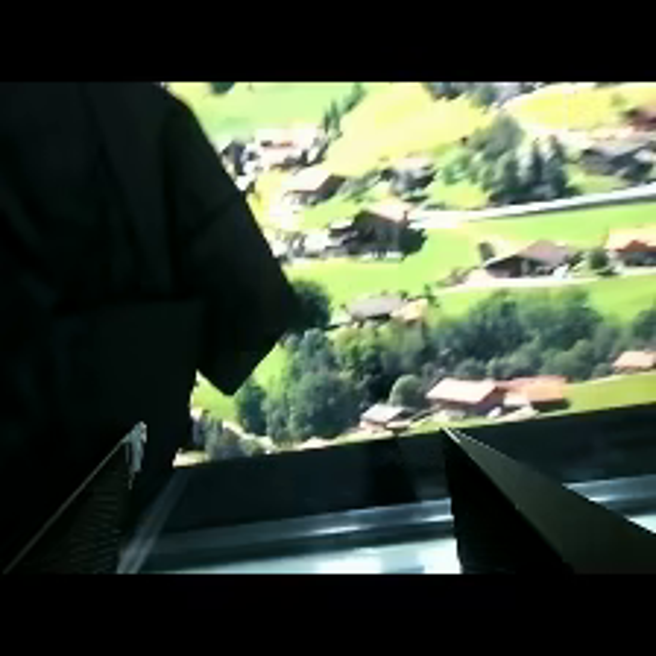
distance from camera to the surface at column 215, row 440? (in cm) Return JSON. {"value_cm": 38.7}
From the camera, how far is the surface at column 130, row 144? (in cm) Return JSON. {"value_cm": 35.8}
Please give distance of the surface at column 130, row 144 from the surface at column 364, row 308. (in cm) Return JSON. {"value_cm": 15.3}
